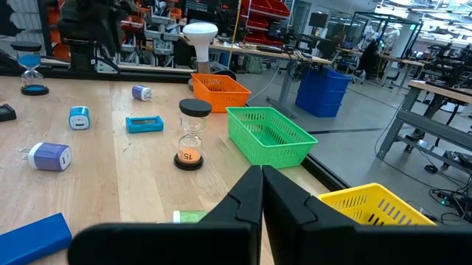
If the camera moved only as far as the black cap at (195, 107) is away, would it still fall short of the blue rectangle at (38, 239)?
=> no
Is nudging the blue rectangle to the right in the camera frame the way to close the gap between it and the gripper?
=> yes
If they were exactly equal in size, which would fill less of the frame: the black cap at (195, 107) or the blue rectangle?
=> the black cap
If the two vertical halves of the frame changed places, would the blue rectangle be found to the right of the centre line?
=> yes
